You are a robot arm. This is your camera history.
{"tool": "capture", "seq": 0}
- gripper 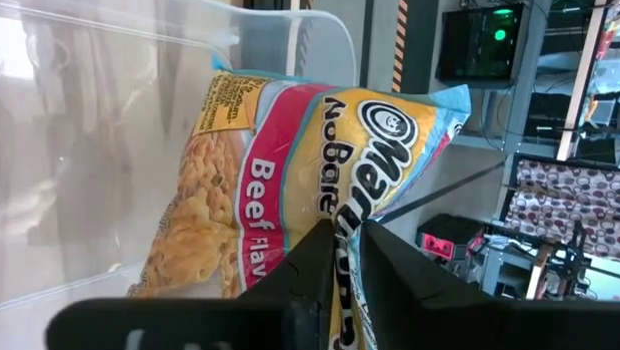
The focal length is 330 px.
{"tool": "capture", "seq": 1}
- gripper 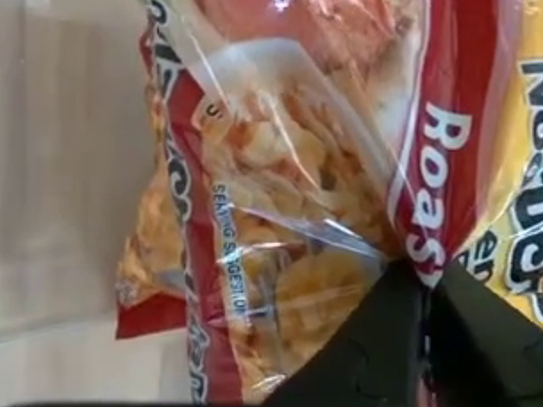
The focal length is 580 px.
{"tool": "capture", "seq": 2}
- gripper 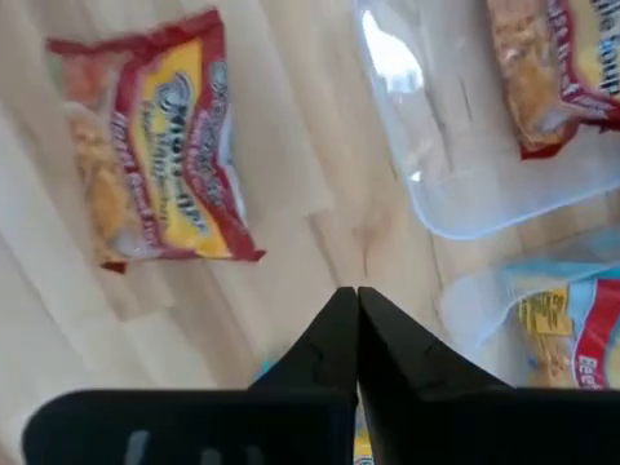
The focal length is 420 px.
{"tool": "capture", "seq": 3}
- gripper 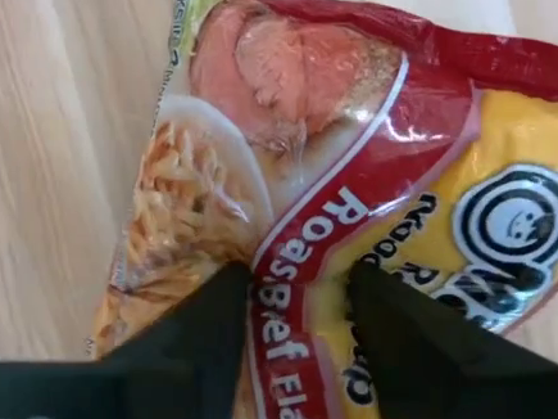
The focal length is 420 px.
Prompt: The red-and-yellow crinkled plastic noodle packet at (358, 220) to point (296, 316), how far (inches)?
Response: 1 in

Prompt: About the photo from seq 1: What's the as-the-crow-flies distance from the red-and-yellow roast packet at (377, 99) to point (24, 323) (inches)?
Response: About 5 in.

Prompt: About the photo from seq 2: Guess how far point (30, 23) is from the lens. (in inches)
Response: Somewhere near 10 in.

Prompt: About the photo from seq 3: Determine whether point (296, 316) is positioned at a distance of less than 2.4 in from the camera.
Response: nope

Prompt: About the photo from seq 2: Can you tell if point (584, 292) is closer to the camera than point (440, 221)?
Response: yep

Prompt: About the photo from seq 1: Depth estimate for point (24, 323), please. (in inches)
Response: I'd estimate 7 in.

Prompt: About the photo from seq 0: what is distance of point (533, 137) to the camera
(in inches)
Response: 94 in from the camera.

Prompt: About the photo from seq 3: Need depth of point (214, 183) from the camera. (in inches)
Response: About 3 in from the camera.

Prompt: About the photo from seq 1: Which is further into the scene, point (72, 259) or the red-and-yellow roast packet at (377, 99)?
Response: Point (72, 259) lies farther out.

